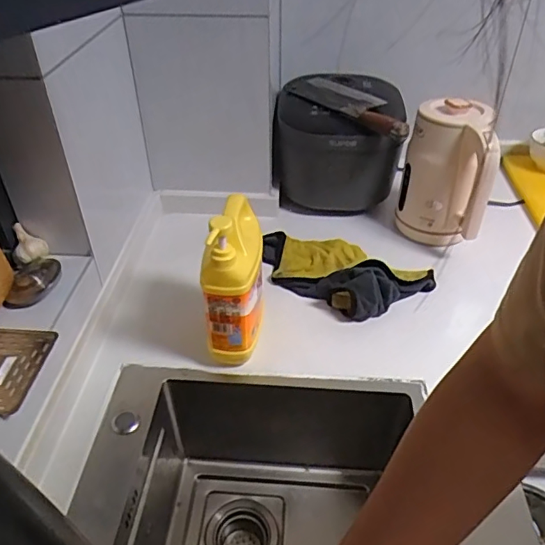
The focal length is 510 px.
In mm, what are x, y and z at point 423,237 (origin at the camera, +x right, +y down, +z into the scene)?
(302, -70, 1022)

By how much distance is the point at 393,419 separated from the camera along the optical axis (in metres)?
0.75

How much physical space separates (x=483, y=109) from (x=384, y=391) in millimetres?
541

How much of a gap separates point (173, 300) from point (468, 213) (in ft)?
1.80

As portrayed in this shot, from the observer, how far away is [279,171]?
1107 mm

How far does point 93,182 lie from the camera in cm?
117.9

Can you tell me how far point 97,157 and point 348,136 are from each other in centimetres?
54.8

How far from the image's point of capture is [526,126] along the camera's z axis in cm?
128.5

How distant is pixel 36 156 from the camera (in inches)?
30.92

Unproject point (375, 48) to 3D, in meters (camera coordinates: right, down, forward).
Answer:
(0.257, -0.559, 1.274)

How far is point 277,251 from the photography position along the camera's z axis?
98.4 cm

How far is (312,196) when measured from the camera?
1.14 m

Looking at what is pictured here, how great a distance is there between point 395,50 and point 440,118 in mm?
467

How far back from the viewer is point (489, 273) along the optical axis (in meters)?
1.14

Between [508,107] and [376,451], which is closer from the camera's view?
[376,451]

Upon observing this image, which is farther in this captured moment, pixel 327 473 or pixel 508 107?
pixel 508 107

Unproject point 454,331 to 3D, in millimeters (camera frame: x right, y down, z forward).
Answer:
(406, 132, 1136)

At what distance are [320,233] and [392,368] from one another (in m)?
0.34

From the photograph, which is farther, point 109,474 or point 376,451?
point 376,451

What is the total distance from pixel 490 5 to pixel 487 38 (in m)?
0.07

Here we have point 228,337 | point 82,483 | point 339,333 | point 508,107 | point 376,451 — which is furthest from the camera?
point 508,107

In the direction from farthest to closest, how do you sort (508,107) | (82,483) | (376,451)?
(508,107), (376,451), (82,483)

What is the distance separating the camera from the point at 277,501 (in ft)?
2.72
